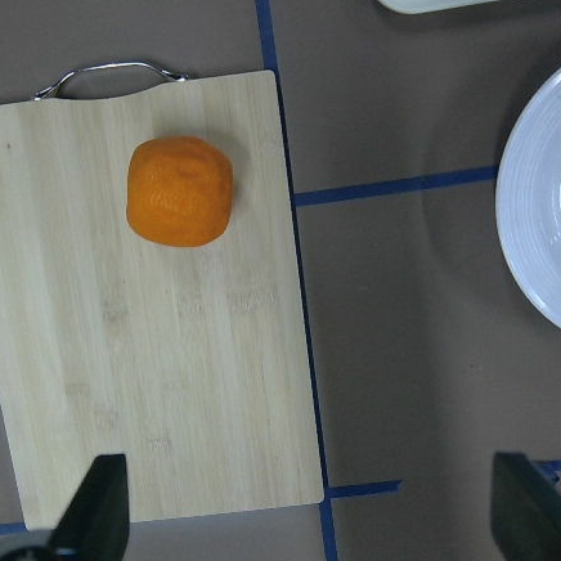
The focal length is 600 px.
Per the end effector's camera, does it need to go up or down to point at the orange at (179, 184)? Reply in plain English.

Should be up.

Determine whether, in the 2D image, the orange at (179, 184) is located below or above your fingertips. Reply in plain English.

In the 2D image, the orange at (179, 184) is above the fingertips.

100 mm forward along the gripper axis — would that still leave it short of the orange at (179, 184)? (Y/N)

Y

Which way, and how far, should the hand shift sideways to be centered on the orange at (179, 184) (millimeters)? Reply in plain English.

Close to 62 mm left.

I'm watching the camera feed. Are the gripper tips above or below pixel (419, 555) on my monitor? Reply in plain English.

In the image, the gripper tips are above pixel (419, 555).

